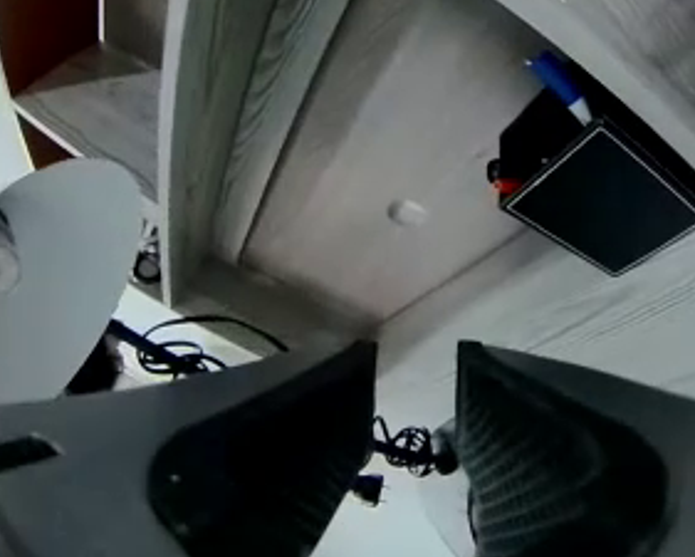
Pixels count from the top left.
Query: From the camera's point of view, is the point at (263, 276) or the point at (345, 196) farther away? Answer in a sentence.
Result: Of the two, the point at (345, 196) and the point at (263, 276), the farther is the point at (263, 276).
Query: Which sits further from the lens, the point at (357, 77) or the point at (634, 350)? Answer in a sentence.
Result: Between the point at (634, 350) and the point at (357, 77), the greater distance from the camera belongs to the point at (357, 77).
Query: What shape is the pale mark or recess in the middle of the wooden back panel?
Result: It is a small rounded oval.
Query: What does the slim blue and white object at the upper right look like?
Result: A pen or marker
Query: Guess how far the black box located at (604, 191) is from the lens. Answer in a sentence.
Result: Measured from the camera, the black box located at (604, 191) is 0.186 meters away.
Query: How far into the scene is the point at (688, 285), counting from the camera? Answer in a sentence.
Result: In this image, the depth of the point at (688, 285) is roughly 0.182 meters.
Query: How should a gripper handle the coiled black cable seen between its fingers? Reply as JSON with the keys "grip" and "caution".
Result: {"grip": "Close gently around the bundled coil", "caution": "Lift slowly so the loose loops don't snag or pull on anything"}
